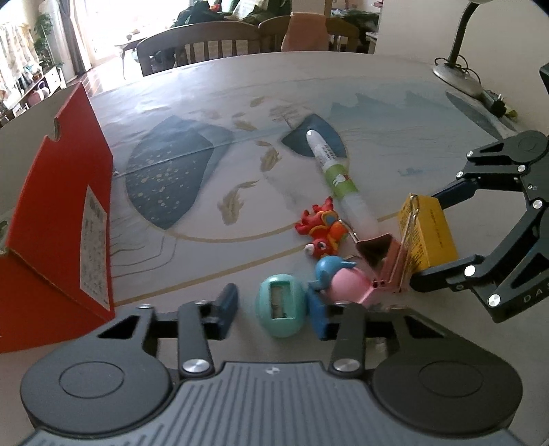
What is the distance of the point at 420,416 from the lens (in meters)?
0.037

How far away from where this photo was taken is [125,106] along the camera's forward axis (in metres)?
0.342

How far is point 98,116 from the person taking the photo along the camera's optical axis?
33.2 centimetres

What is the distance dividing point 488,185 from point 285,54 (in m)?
0.502

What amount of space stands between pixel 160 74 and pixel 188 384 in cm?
55.0

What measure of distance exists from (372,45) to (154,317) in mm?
3357

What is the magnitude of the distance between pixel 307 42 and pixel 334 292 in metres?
1.058

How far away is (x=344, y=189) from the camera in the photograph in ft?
0.677

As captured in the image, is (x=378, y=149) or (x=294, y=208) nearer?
(x=294, y=208)

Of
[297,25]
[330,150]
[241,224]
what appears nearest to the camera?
[241,224]

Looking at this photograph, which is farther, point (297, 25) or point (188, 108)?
point (297, 25)

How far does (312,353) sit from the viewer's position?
5.81 inches

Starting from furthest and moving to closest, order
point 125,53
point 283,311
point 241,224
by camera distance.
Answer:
1. point 125,53
2. point 241,224
3. point 283,311

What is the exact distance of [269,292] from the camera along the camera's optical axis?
134 millimetres

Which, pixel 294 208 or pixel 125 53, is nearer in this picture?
pixel 294 208

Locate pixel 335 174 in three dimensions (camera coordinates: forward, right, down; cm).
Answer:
(21.8, 5.5, -4.8)

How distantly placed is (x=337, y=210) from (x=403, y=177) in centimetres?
9.6

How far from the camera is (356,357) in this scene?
0.064 metres

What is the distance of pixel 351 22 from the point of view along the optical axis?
2.342m

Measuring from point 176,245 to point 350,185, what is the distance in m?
0.150

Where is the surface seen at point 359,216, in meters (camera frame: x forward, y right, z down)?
(0.191, 0.067, -0.010)

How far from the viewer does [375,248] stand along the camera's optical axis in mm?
162

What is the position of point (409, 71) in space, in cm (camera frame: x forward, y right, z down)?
(48.4, 34.0, -39.2)
